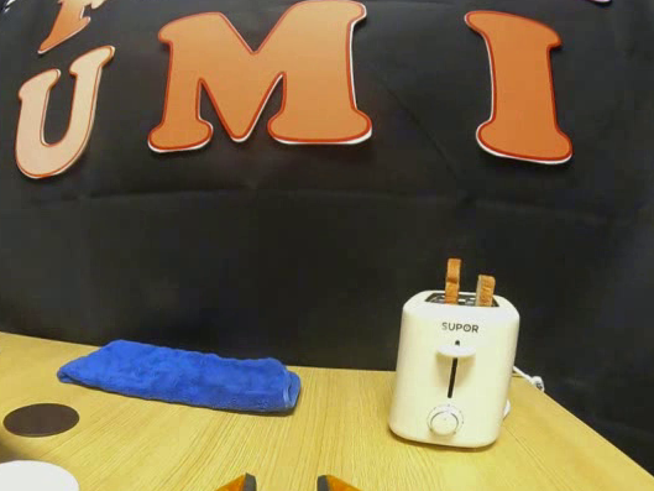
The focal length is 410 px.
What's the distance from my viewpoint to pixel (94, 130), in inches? 24.1 inches.
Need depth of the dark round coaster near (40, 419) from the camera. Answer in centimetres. 33.2 centimetres.
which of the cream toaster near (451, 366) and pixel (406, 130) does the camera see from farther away Pixel (406, 130).
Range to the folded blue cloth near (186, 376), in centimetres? 49.7 centimetres.
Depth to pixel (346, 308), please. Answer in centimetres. 59.1 centimetres.
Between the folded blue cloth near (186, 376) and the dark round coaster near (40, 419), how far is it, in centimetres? 21.9 centimetres.
